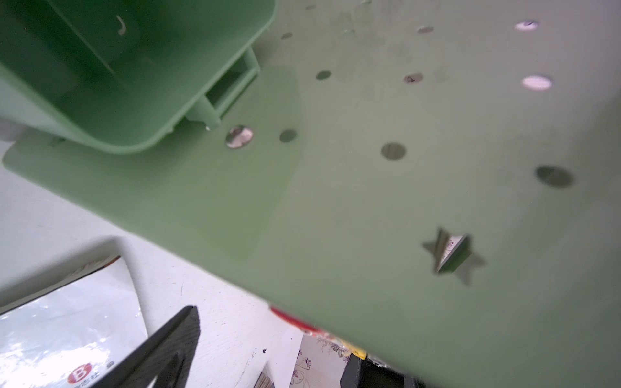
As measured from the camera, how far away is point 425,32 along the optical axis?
91 mm

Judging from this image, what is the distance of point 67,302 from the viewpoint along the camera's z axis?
4.87 inches

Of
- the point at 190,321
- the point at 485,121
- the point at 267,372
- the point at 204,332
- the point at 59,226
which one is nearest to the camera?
the point at 485,121

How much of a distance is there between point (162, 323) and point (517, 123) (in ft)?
0.86

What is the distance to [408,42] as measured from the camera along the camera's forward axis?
0.296 feet

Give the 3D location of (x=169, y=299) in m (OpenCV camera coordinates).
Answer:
(-0.122, 0.090, 0.195)

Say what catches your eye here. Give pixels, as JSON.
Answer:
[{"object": "cup", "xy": [100, 84]}, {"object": "side panel", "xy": [369, 201]}]

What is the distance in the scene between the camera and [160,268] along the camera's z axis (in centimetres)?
18.2

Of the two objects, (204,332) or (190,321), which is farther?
(204,332)

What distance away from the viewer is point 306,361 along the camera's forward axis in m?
0.66

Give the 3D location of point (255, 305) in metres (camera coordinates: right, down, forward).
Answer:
(-0.078, 0.162, 0.333)

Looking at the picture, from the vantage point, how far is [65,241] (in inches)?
4.95

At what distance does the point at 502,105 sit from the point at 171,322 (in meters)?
0.13

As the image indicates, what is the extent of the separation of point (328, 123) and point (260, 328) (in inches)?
15.00

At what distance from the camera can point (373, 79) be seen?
0.08 m

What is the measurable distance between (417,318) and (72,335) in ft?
0.62

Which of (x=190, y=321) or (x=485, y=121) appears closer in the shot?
(x=485, y=121)

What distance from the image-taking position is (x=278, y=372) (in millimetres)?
483
